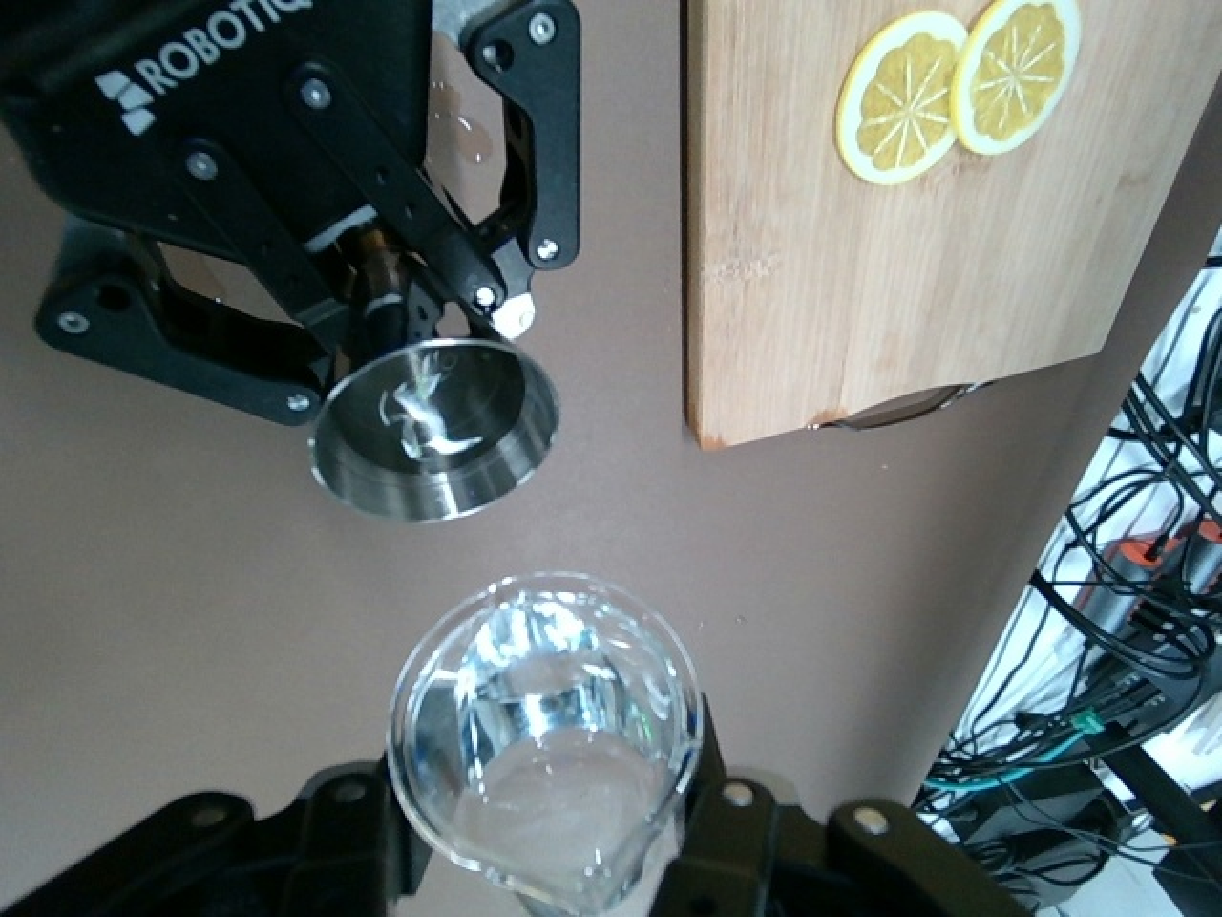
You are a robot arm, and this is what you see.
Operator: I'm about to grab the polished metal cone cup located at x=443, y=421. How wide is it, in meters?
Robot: 0.05 m
